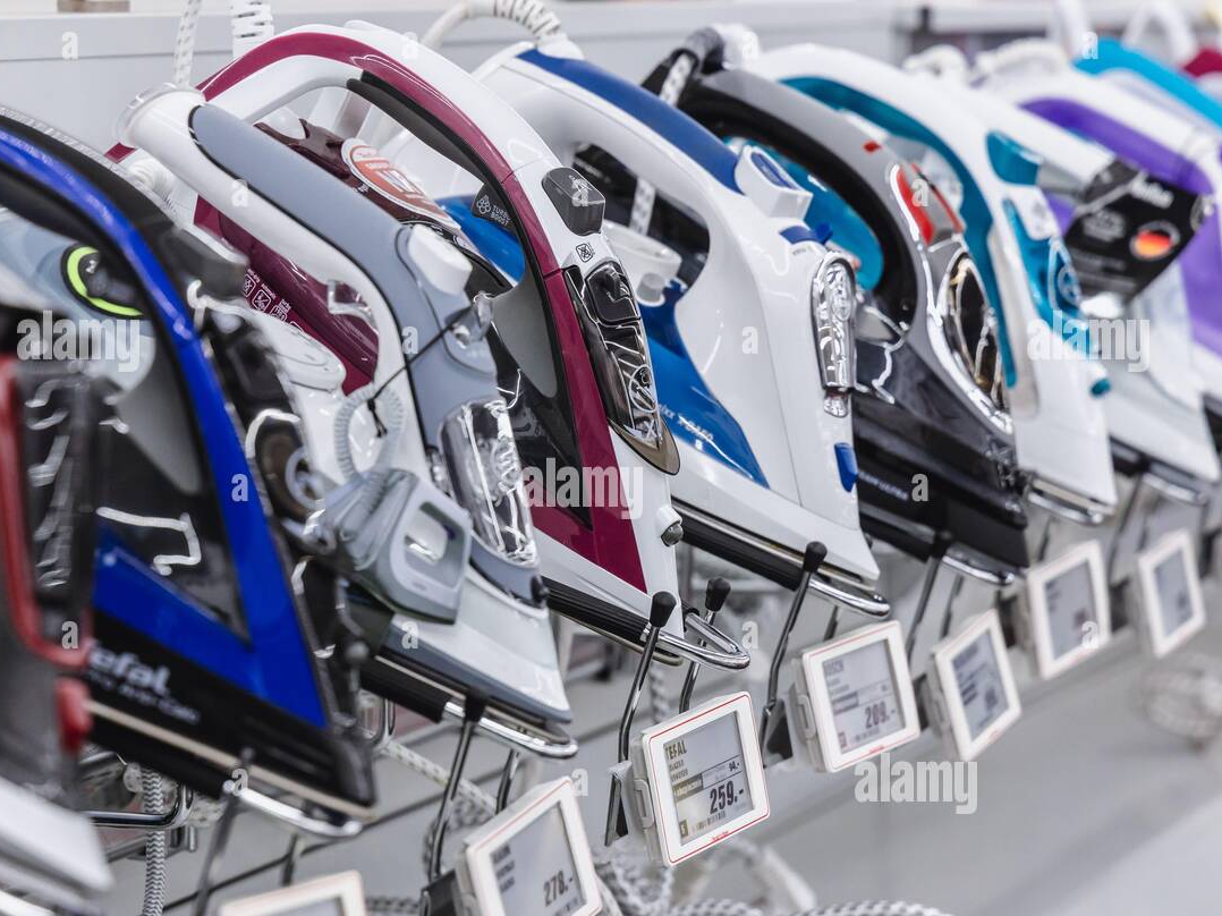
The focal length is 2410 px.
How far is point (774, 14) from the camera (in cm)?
131.0
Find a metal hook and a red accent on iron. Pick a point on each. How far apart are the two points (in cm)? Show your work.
Metal hook: pixel (629, 710), depth ≈ 88.8 cm
Red accent on iron: pixel (6, 476), depth ≈ 64.1 cm
Gap across the image ≈ 18.8 cm
Depth gap = 88.8 - 64.1 = 24.7 cm
Total distance = √(gap across the image² + depth gap²) = √(18.8² + 24.7²) = 31.0 cm
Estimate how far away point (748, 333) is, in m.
0.932
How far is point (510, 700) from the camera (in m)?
0.791
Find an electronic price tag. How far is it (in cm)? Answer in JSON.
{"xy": [526, 881], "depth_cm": 83.3}
